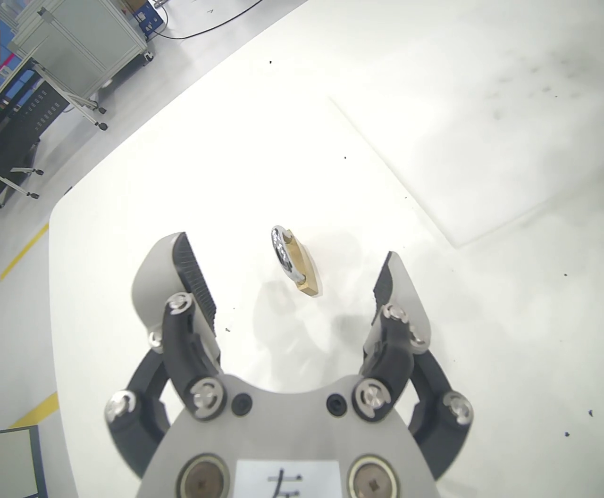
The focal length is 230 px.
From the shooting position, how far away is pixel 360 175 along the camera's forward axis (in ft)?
0.629

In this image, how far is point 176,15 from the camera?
2428 mm

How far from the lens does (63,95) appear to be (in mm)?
1708

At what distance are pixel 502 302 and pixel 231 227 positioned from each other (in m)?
0.217

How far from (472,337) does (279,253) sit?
0.434ft

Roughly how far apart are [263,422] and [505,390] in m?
0.156

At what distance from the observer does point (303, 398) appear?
6.1cm

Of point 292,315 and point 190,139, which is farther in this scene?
point 190,139

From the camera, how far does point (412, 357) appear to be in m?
0.074

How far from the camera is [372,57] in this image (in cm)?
22.7

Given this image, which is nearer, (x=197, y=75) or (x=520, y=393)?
(x=520, y=393)

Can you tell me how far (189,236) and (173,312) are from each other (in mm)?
173

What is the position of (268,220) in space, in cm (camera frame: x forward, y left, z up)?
(20.8, 2.3, 2.6)

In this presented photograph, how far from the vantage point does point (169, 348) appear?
7.1 cm

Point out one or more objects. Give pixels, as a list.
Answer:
- brass padlock (296, 262)

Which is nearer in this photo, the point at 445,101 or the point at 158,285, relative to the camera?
the point at 158,285

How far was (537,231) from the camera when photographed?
0.140 meters

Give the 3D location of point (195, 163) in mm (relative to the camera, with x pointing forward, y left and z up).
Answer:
(263, 116, 101)
